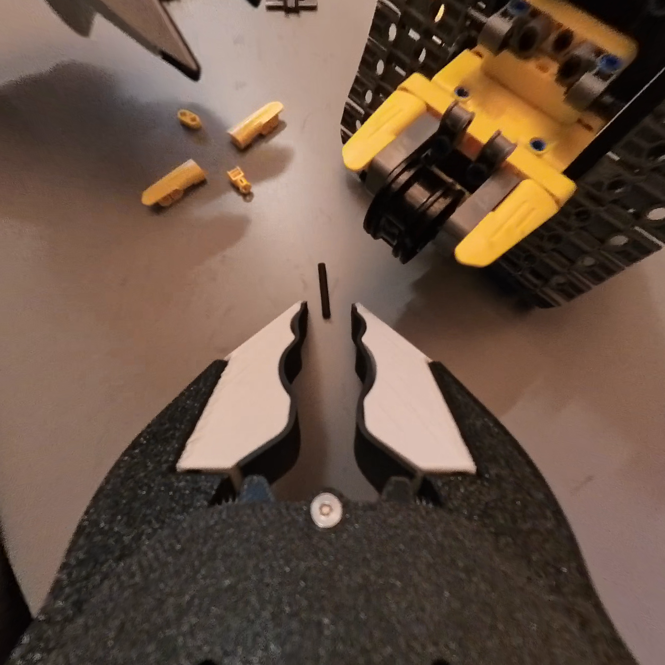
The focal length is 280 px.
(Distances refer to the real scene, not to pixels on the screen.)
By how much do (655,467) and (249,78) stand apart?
0.331m

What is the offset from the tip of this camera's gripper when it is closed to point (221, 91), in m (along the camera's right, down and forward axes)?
(-0.075, -0.149, 0.036)

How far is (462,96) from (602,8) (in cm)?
3.9

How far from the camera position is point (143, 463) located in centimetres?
6.3

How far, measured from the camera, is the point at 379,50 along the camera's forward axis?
12.3 cm

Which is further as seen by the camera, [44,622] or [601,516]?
[601,516]

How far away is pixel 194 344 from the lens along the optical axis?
150mm

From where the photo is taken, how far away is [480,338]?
0.506ft

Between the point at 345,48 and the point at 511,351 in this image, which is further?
the point at 345,48

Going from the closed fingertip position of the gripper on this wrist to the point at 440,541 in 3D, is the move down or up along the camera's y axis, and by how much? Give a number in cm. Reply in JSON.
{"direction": "down", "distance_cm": 5.0}

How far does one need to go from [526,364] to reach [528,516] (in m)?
0.119

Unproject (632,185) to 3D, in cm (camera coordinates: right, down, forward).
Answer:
(10.3, -5.0, 9.6)

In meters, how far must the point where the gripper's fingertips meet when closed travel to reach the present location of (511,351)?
0.101

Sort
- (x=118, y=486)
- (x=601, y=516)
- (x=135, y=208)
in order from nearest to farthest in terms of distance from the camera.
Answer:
1. (x=118, y=486)
2. (x=601, y=516)
3. (x=135, y=208)

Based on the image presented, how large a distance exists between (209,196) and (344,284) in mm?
99

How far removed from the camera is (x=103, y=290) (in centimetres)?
15.5

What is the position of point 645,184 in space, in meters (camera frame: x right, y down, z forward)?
(0.105, -0.050, 0.094)

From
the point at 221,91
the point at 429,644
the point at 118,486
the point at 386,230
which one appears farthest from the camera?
the point at 221,91

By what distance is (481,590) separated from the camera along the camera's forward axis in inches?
1.68

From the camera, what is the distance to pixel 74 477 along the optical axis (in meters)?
0.133

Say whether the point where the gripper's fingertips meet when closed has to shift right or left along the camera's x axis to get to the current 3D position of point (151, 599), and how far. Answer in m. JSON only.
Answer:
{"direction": "left", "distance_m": 0.027}

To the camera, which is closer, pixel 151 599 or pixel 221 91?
pixel 151 599

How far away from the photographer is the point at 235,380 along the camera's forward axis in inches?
3.40

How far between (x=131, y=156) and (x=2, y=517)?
20.3cm

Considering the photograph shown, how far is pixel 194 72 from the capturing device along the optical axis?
0.126 m

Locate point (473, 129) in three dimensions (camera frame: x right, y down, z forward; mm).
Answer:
(48, -69, 95)

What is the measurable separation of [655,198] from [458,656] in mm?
139
